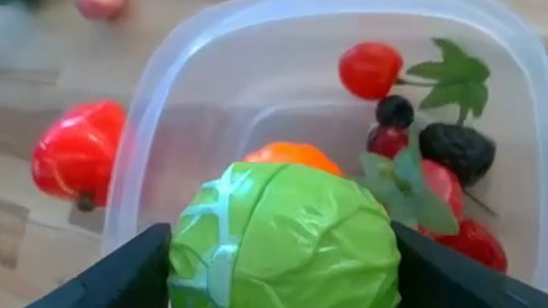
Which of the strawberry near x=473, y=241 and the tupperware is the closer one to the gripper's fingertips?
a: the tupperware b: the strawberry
b

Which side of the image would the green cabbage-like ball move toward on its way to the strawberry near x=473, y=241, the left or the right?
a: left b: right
b

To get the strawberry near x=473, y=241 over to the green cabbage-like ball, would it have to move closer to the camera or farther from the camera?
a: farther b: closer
b

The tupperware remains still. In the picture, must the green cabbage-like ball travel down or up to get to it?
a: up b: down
a

